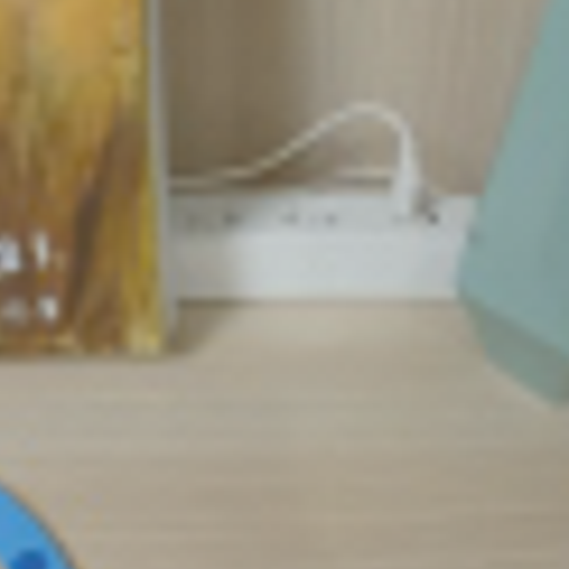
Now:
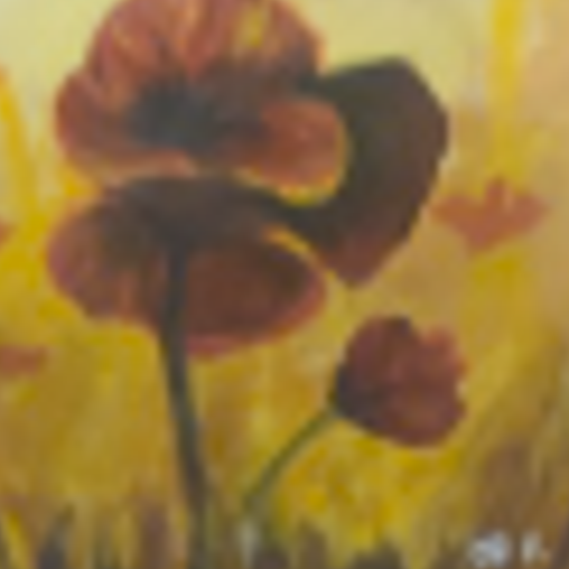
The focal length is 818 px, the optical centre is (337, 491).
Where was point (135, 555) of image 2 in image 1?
out of view
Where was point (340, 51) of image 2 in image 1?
out of view
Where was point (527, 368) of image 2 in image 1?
out of view
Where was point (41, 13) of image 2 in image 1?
out of view
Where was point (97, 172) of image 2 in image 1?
out of view
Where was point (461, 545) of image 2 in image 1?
out of view
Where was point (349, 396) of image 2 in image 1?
out of view
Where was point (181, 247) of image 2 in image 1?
out of view
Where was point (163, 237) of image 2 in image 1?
out of view
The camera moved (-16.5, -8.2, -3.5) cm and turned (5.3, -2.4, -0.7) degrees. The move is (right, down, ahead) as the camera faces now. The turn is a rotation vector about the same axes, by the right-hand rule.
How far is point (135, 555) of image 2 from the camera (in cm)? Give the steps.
In image 1: out of view, so can't triangulate
Estimated depth ~ 31.0 cm
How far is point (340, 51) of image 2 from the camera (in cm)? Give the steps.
In image 1: out of view, so can't triangulate
Estimated depth ~ 21.4 cm
